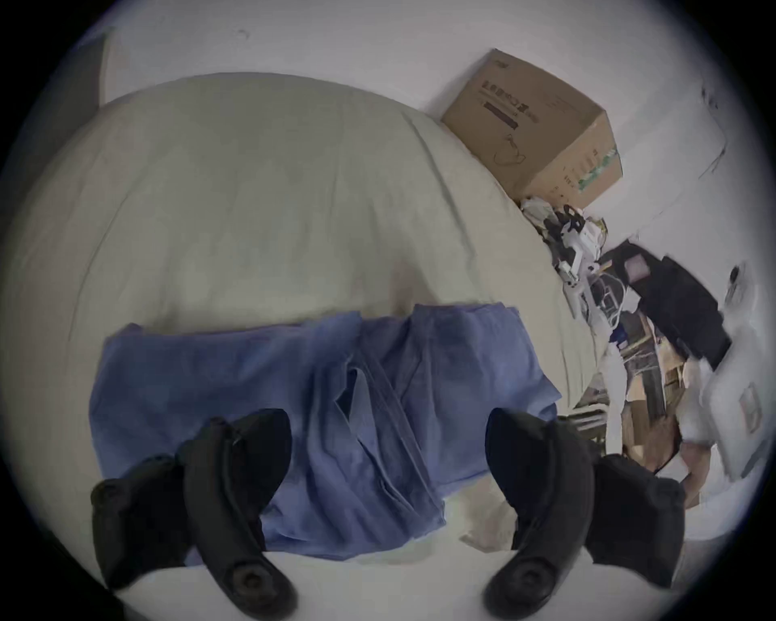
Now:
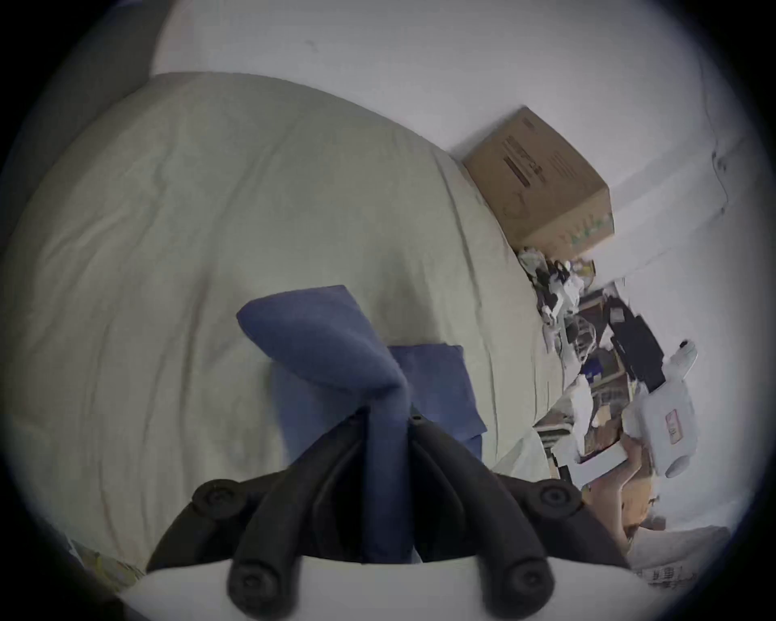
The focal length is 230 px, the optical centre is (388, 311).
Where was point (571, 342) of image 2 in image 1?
[598, 304]
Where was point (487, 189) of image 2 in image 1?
[472, 141]
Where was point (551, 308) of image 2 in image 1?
[569, 264]
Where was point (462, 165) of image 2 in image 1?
[441, 122]
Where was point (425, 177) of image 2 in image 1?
[391, 127]
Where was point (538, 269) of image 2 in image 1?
[547, 221]
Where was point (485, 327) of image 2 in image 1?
[490, 286]
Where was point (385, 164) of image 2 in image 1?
[334, 116]
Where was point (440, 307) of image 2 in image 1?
[413, 260]
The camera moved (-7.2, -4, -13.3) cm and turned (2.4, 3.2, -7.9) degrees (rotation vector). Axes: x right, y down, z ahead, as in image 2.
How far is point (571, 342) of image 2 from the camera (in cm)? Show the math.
Same point in image 1: (598, 304)
Lens distortion: too large to triangulate
Depth ~ 70.3 cm
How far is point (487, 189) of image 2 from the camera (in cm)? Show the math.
Same point in image 1: (472, 141)
Lens distortion: too large to triangulate
Depth ~ 90.3 cm
